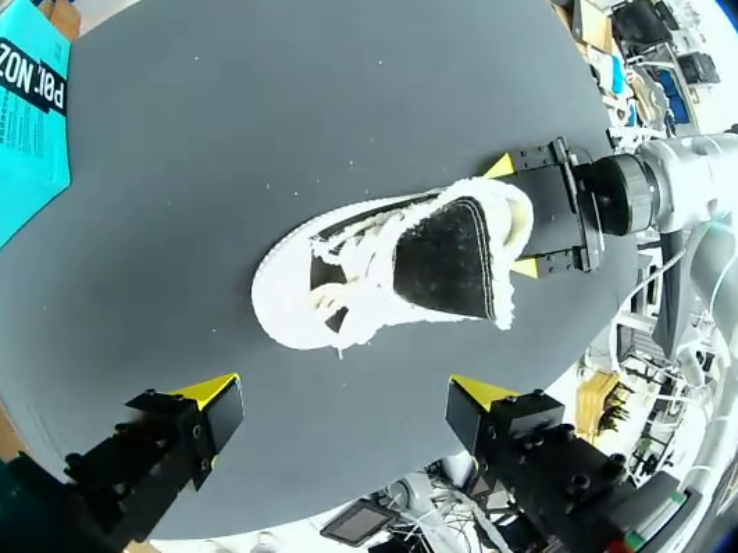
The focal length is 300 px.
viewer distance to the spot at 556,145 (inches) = 8.8
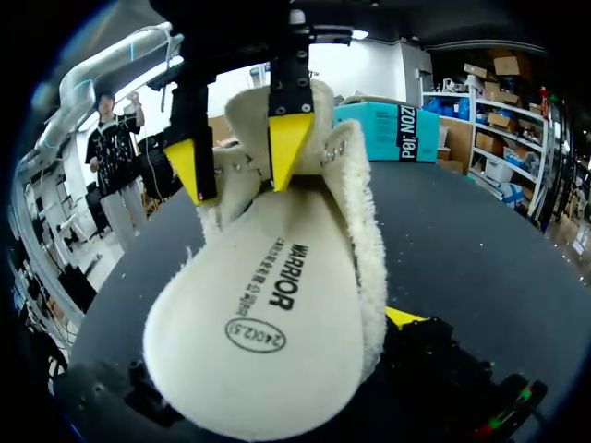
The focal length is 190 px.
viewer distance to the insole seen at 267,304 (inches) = 2.4
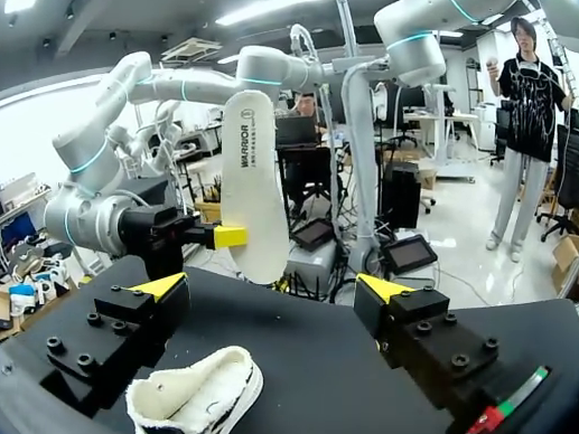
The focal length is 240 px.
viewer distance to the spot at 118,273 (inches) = 20.1
